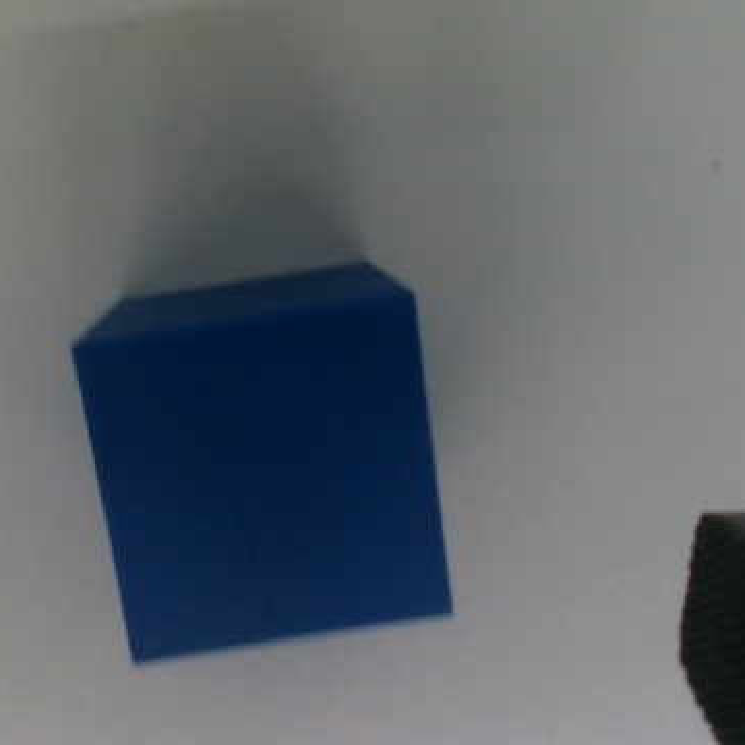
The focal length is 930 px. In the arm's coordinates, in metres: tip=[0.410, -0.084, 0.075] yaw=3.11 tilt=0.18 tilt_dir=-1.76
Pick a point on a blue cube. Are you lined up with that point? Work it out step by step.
Blue cube: pixel (267, 477)
Spot straight below the gripper: (307, 539)
Error right in the picture: about -0.005 m
Error up in the picture: about 0.010 m
Picture right, in the arm's axes = (cos(yaw), sin(yaw)) = (cos(3.11), sin(3.11)) = (-1.000, 0.032)
Picture up, in the arm's axes = (-sin(yaw), cos(yaw)) = (-0.032, -1.000)
Move = error right * picture right + error up * picture up = -0.005 * (-1.000, 0.032) + 0.010 * (-0.032, -1.000) = (0.005, -0.010) m
New position = tip + move = (0.410, -0.084) + (0.005, -0.010) = (0.415, -0.094) m
Distance to move = sqrt(0.005^2 + (-0.010)^2) = 0.011 m
Lined up (within 0.02 m)? 0.011 < 0.02, so yes
